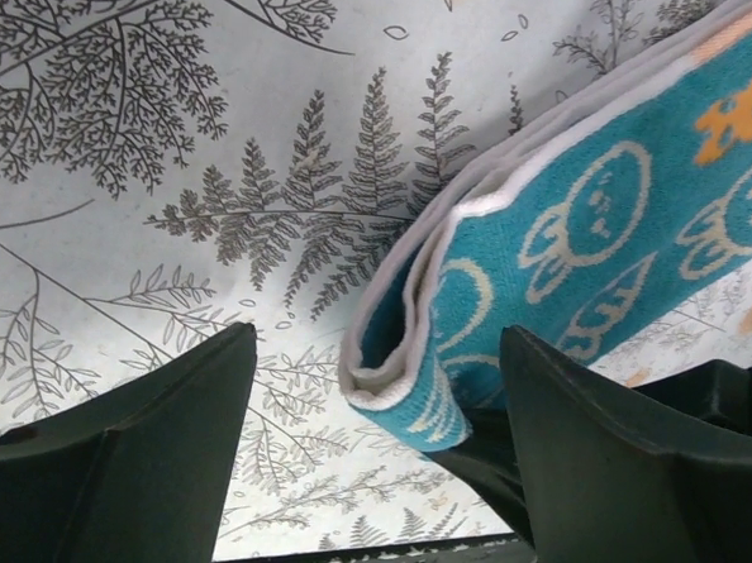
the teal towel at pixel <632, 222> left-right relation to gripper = right
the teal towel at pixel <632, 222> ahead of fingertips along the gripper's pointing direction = 64 millimeters
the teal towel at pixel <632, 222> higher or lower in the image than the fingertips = higher
